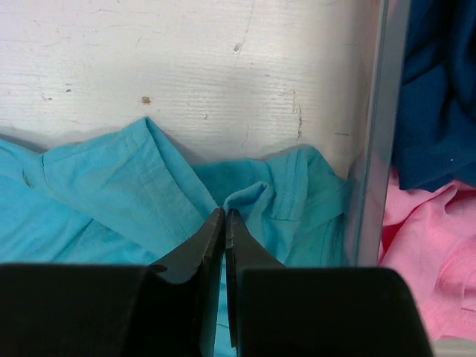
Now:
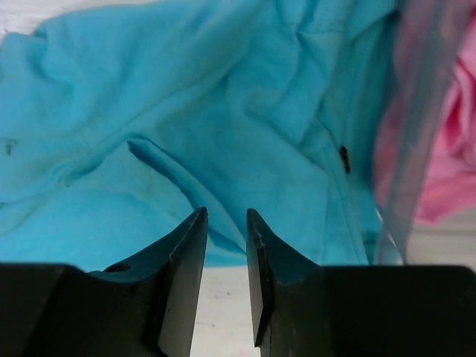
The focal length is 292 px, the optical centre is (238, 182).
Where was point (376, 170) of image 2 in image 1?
hidden
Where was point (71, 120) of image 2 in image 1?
hidden
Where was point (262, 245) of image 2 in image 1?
on the gripper
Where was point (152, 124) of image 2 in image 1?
hidden
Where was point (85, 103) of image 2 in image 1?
hidden
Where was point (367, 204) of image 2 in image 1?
hidden
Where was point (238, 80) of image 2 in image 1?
hidden
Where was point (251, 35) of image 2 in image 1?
hidden
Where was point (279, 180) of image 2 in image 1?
hidden
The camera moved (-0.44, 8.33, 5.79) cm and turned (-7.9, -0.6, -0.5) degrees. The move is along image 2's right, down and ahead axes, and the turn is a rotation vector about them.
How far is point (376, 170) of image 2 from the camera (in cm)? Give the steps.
Same point in image 1: hidden, so can't triangulate
Depth by eye ≈ 17.8 cm
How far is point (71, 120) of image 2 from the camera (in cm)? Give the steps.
Same point in image 1: hidden, so can't triangulate
Depth by eye ≈ 17.2 cm
